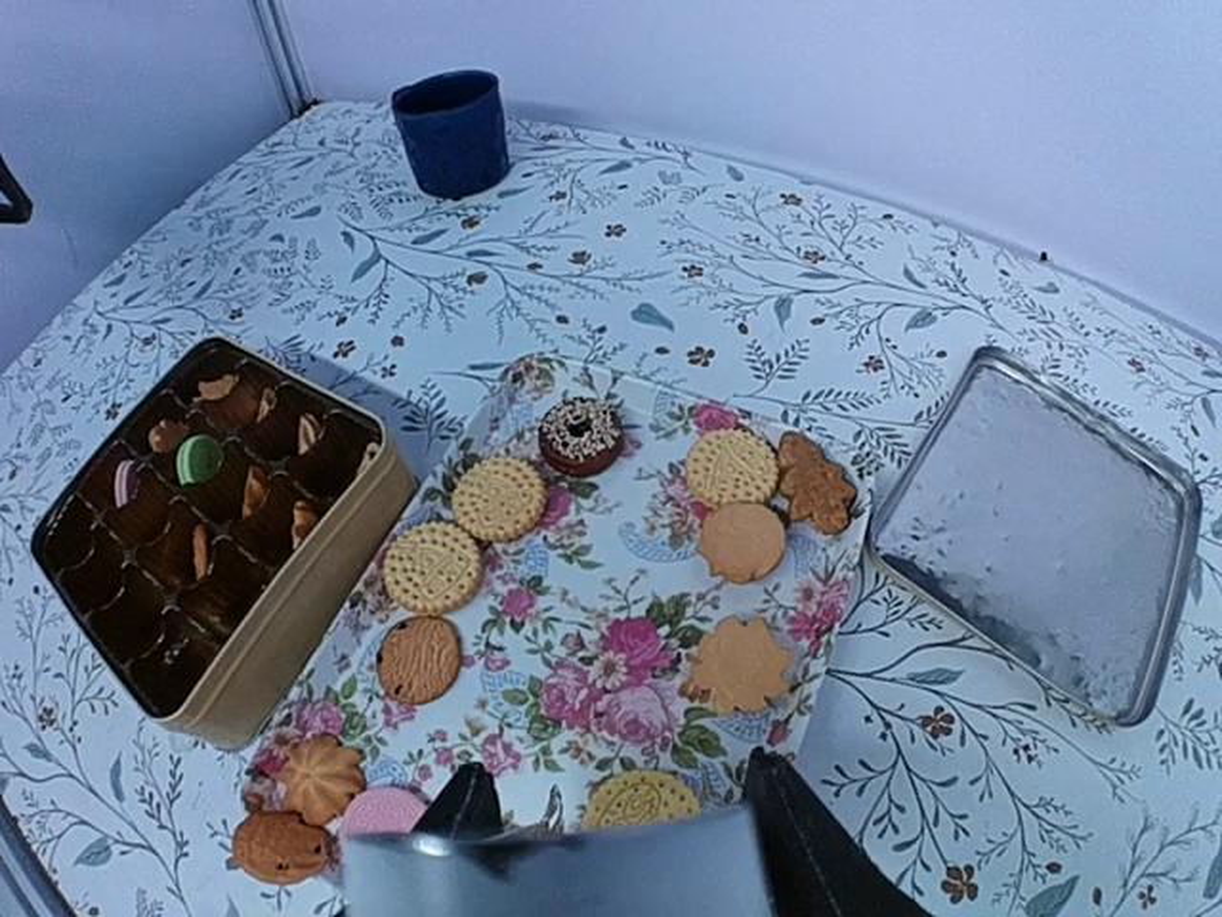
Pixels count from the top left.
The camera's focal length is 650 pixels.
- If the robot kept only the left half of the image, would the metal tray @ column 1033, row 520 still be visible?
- no
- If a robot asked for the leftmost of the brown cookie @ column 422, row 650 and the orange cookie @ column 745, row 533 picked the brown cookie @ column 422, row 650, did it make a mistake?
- no
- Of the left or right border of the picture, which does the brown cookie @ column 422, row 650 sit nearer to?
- left
